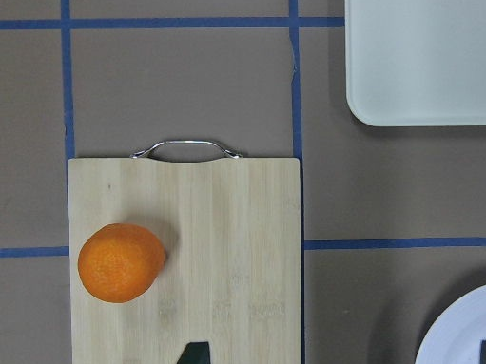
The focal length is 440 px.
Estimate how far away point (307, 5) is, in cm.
47.3
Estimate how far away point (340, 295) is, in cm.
48.6
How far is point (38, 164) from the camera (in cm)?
47.2
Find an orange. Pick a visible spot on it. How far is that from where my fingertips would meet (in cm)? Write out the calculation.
Where the fingertips would meet: at (341, 352), depth ≈ 16.0 cm
Orange: at (121, 258), depth ≈ 39.9 cm
Forward = object depth − fingertip depth = 39.9 − 16.0 = 23.9 cm
Right of the fingertips ≈ -18.0 cm
Down from the fingertips ≈ 0.1 cm
Total distance = √(forward² + right² + down²) = √(23.9² + (-18.0)² + 0.1²) = 29.9 cm
